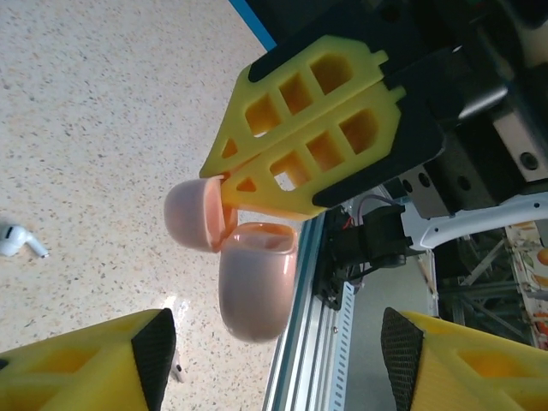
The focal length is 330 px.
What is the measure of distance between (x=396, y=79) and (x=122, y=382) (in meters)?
0.097

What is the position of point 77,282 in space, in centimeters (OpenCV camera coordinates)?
(-15.8, 6.3, 26.5)

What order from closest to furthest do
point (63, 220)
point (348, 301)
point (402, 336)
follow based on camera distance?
point (402, 336) → point (63, 220) → point (348, 301)

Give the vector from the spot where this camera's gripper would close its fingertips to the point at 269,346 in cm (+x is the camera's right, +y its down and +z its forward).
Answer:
(-0.7, 13.8, 31.3)

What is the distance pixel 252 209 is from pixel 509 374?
0.249 ft

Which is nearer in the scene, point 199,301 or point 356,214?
point 199,301

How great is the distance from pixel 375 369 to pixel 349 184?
1.968 feet

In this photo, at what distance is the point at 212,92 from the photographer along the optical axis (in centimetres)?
45.4

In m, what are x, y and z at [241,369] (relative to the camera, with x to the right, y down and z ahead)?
(-0.035, 0.181, 0.365)

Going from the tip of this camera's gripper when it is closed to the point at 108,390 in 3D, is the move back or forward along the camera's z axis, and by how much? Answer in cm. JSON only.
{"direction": "back", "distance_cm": 3.2}

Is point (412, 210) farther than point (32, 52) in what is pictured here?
Yes

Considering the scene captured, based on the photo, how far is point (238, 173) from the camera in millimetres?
103

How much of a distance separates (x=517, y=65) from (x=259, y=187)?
81 mm

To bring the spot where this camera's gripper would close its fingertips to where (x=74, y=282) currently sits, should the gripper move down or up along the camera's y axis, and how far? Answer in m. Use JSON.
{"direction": "down", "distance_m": 0.028}

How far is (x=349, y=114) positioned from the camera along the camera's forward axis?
0.094 m

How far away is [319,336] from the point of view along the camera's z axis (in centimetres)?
48.7

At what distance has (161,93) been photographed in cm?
38.5

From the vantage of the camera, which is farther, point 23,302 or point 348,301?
point 348,301

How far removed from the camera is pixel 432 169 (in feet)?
0.427

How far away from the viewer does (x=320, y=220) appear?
571 millimetres

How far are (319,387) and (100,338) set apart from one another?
45.3cm

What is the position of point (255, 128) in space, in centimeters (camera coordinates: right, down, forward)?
(-0.6, -2.5, 11.1)

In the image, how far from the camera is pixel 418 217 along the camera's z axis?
45.7cm

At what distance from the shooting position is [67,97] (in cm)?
29.9

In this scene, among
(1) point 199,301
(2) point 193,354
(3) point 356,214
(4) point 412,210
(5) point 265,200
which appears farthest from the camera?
(3) point 356,214

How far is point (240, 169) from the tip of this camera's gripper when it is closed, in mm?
48

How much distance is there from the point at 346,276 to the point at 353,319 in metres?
0.082
